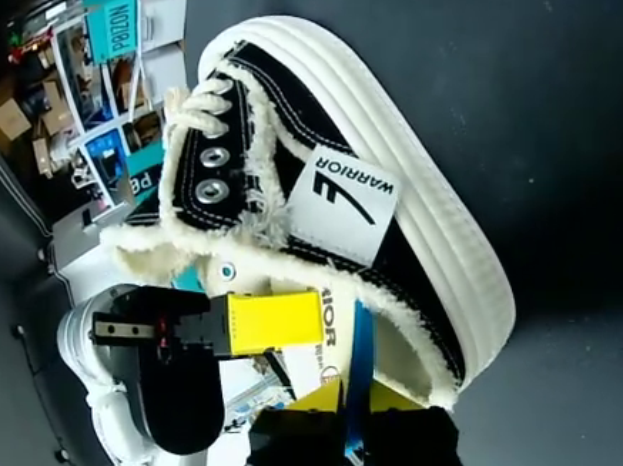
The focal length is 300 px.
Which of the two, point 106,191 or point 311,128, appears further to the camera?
point 106,191

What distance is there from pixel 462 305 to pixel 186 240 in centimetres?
9.5

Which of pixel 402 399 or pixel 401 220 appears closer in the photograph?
pixel 402 399

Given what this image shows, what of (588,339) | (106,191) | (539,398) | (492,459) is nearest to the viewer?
(588,339)

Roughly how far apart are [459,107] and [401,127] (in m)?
0.027

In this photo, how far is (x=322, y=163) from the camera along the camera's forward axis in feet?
0.366

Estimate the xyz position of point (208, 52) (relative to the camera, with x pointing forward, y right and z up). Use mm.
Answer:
(166, -72, 122)

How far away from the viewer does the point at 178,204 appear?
0.093m

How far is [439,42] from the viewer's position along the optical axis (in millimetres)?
92

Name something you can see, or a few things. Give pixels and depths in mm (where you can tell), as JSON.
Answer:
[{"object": "laces", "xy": [198, 116]}, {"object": "thick white sole", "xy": [451, 251], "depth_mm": 98}]

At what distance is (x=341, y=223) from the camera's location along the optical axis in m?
0.103

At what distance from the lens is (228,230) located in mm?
92

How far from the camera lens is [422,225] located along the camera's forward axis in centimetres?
10.1

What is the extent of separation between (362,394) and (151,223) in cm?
9.4

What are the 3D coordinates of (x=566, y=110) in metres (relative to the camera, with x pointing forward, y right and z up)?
(0.062, 0.077, 0.042)

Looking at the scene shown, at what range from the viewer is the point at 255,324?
0.128 m

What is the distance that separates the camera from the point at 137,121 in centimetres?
208.3

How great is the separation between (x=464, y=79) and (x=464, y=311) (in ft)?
0.285
